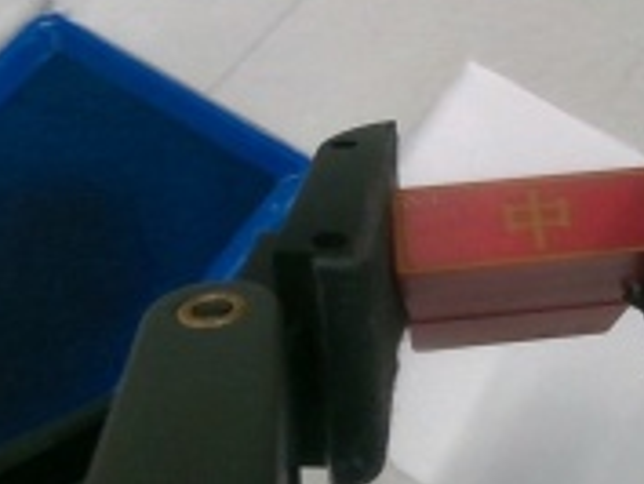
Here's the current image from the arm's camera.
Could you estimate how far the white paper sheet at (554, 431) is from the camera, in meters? Roughly 0.174 meters.
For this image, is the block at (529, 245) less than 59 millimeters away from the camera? no
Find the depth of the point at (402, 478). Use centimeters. The camera is 17.2 centimeters from the point at (402, 478).
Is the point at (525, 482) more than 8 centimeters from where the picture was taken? yes
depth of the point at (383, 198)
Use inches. Around 3.7 inches.
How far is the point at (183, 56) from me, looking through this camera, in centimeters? I'd estimate 22.4 centimeters.
